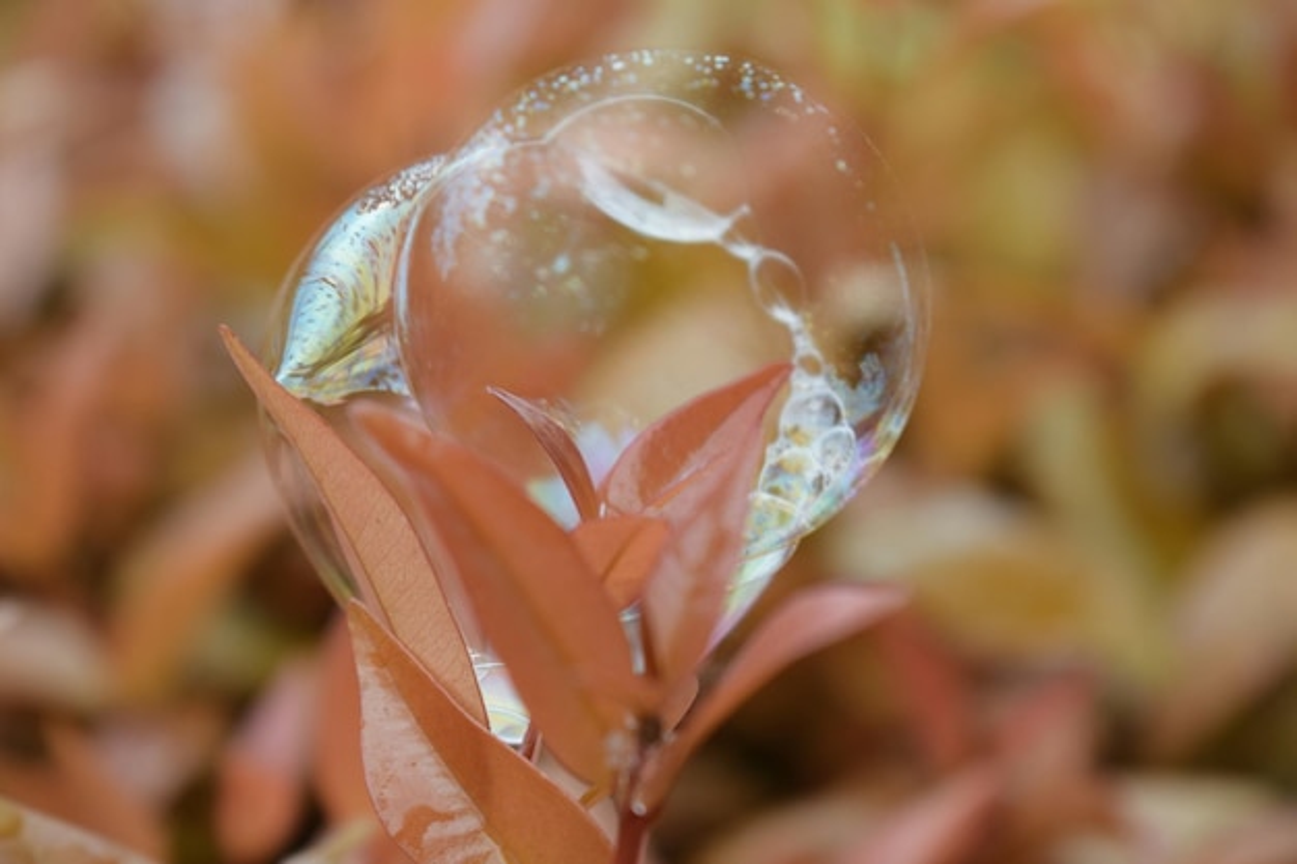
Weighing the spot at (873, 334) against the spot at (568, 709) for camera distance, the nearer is the spot at (568, 709).
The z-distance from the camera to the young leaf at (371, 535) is 213 millimetres.
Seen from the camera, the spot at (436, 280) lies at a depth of 236 millimetres.
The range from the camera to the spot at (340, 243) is 233 millimetres.
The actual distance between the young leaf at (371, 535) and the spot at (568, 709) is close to 22 millimetres.
